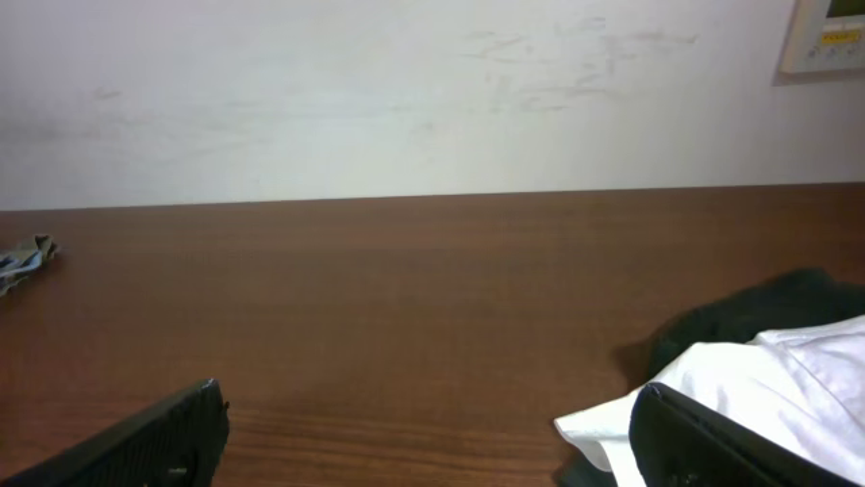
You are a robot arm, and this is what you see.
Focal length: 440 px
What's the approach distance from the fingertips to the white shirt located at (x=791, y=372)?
approximately 0.134 m
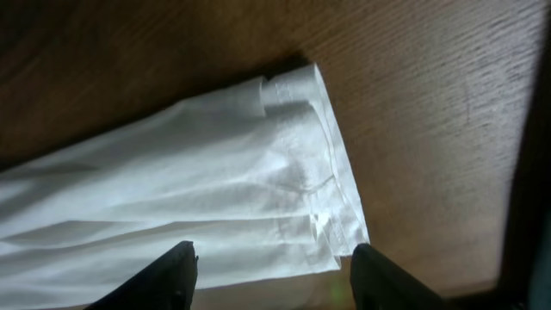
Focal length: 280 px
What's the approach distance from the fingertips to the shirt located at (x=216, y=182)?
approximately 0.064 m
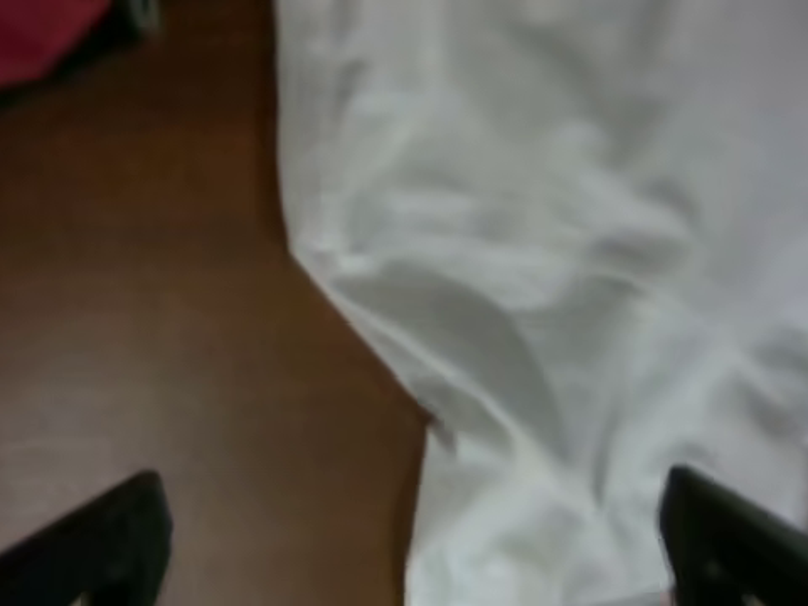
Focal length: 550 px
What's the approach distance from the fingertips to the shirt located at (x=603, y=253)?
approximately 0.110 m
